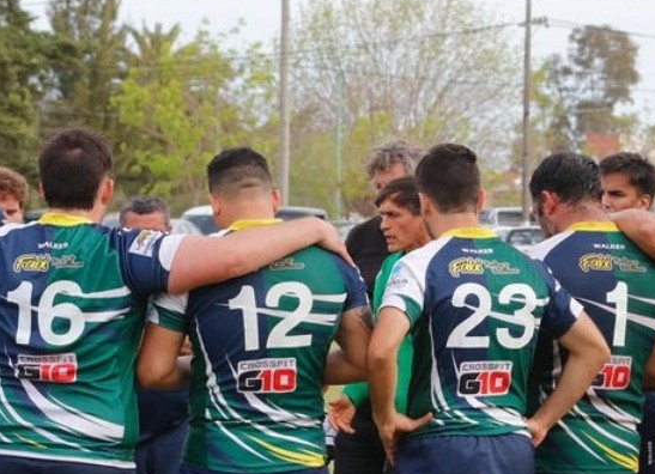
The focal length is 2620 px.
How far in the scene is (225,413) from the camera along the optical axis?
33.6 feet

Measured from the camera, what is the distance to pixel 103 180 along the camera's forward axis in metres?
10.3

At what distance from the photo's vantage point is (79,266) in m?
9.84

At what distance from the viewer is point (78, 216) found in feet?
33.4

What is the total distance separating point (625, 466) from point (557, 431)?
33 cm

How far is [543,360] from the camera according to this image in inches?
440

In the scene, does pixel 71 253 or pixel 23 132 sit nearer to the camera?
pixel 71 253

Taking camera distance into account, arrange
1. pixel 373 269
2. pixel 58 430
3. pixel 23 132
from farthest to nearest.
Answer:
pixel 23 132, pixel 373 269, pixel 58 430

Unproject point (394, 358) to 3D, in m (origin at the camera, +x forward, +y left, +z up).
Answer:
(10.24, -0.26, -0.48)

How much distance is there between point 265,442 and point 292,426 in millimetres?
166

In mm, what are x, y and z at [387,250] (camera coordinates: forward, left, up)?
(14482, -331, -76)

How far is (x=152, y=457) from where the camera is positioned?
14.1 metres

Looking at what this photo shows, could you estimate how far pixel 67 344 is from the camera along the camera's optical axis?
9.76 m

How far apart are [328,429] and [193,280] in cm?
402

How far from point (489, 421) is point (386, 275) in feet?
5.29

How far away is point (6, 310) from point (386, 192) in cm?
397

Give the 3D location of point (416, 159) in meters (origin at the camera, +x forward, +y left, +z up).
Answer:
(15.34, -0.52, 0.45)

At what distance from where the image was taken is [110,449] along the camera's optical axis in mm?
9863

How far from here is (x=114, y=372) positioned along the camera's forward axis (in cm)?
996

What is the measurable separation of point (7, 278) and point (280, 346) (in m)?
1.10

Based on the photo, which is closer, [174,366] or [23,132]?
[174,366]

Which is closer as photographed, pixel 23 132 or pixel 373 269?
pixel 373 269

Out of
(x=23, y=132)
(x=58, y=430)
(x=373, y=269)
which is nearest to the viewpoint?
(x=58, y=430)
